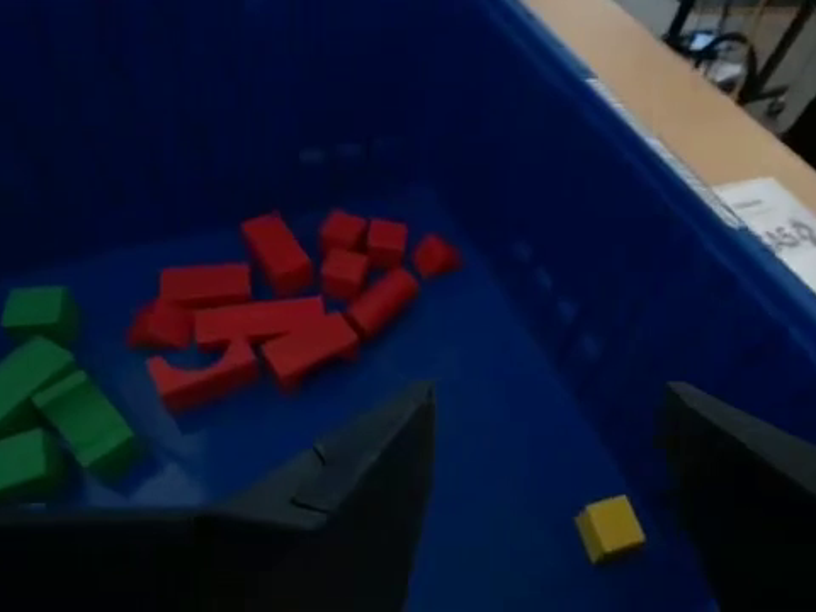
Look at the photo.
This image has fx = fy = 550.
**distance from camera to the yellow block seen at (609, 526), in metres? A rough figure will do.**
around 0.35 m

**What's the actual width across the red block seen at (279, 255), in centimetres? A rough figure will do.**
around 3 cm

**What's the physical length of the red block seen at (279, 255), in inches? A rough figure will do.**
around 3 in

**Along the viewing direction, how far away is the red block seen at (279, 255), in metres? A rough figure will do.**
around 0.42 m

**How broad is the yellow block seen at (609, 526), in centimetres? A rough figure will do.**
around 4 cm

